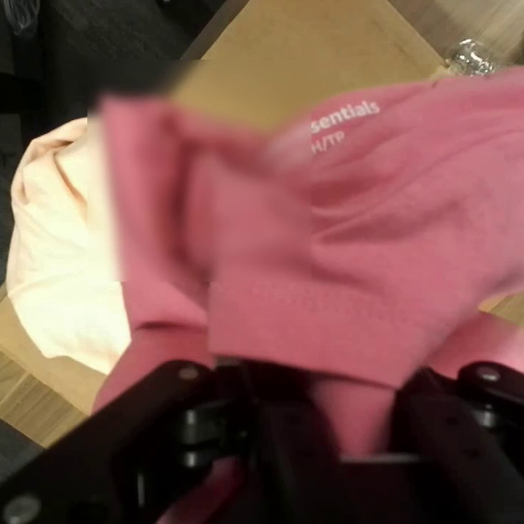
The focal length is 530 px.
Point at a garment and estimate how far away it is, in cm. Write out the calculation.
Pixel: (64, 286)
Endpoints: (43, 136), (75, 358)
Size in the image = √((75 - 43)² + (358 - 136)²) = 224 px
Physical size ≈ 20.5 cm
Distance = focal length · physical size / size in the image = 530 · 20.5 / 224 = 48.5 cm
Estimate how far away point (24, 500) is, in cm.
8.4
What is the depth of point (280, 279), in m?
0.127
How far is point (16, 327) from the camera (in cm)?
50.1
